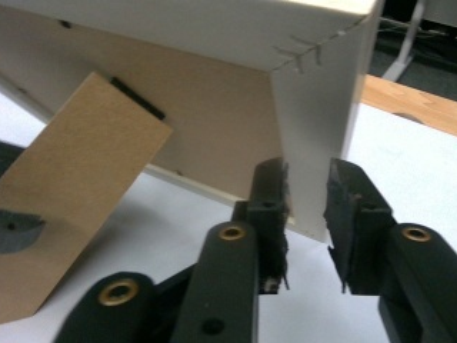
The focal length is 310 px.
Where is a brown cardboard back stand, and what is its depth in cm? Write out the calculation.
Pixel: (66, 182)
Edges: (3, 177), (87, 241)
Apparent span = √((87 - 3)² + (241 - 177)²) = 106 px
Physical span ≈ 5.3 cm
Depth = focal length × physical span / apparent span = 310 × 5.3 / 106 = 15.5 cm
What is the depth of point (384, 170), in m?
0.29
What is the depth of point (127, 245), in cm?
23.2
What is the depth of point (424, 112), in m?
0.38
